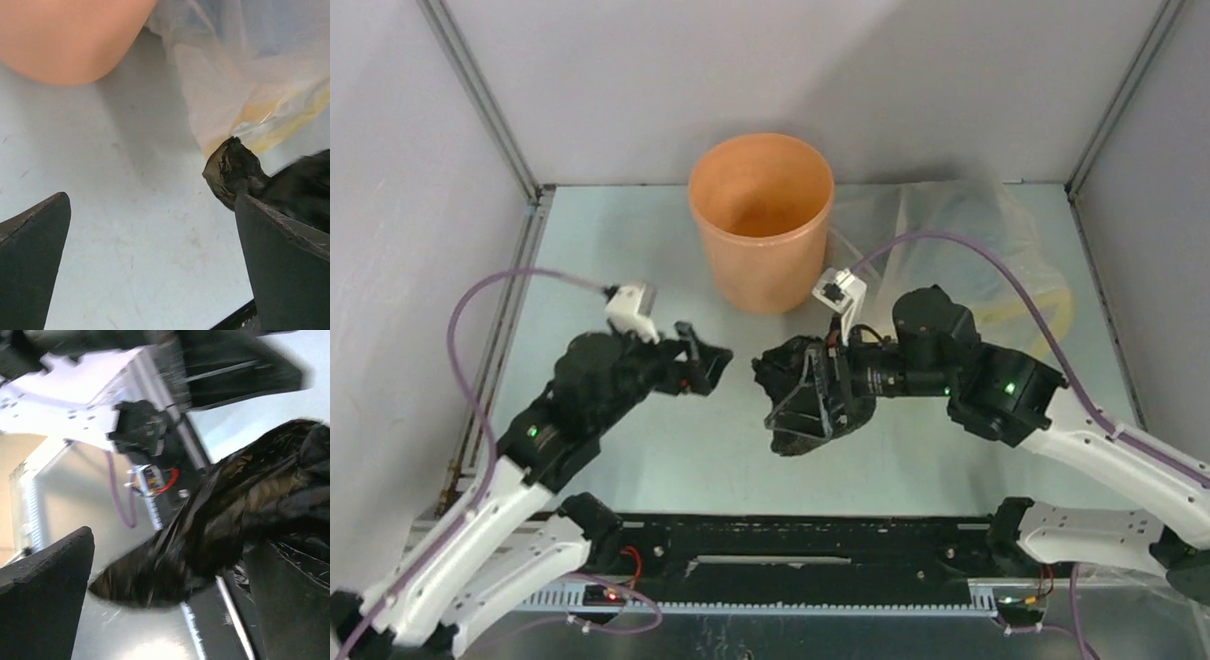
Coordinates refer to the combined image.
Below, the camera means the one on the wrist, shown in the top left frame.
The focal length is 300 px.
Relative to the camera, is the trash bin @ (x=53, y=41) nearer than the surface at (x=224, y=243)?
yep
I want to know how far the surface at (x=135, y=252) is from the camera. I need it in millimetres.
About 367 millimetres from the camera.
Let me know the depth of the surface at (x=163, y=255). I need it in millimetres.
Roughly 382 millimetres from the viewpoint.
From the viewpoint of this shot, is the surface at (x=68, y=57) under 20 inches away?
yep
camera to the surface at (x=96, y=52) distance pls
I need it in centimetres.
Close to 33.8 centimetres.
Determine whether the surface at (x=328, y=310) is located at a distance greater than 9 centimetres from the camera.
nope
